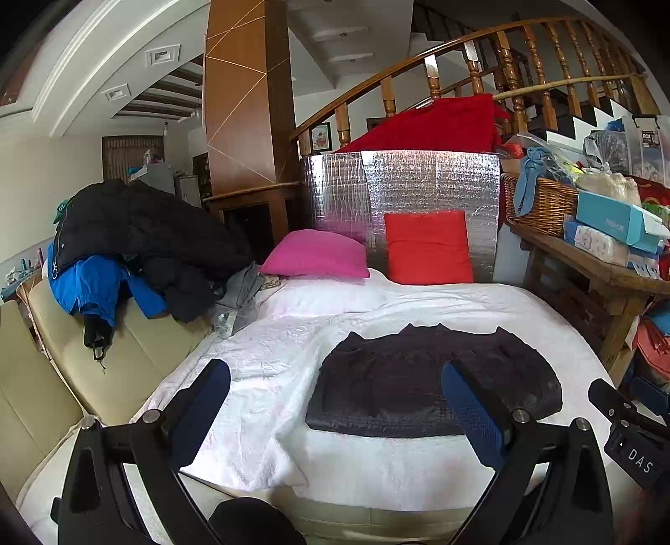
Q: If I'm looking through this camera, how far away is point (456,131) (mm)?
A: Approximately 946 mm
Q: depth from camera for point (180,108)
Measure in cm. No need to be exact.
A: Approximately 314 cm
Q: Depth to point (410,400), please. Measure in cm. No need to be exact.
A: Approximately 39 cm
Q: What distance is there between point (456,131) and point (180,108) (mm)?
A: Approximately 4662 mm
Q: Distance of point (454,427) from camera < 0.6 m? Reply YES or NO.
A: YES
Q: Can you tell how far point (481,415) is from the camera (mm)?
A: Approximately 70 mm
